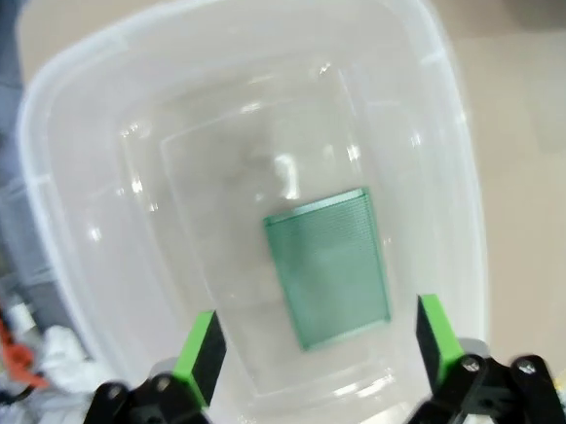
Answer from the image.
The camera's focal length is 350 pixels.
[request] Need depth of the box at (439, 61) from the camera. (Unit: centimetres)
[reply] About 14.8 cm.
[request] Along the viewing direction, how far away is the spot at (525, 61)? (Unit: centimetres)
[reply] It's about 25.8 cm away.
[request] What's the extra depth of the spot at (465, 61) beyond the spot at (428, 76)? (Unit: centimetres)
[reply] Roughly 9.6 cm.
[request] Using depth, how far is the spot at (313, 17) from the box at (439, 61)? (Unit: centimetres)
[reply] They're about 7.3 cm apart.
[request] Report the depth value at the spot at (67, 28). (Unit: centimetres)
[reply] Roughly 21.4 cm from the viewpoint.
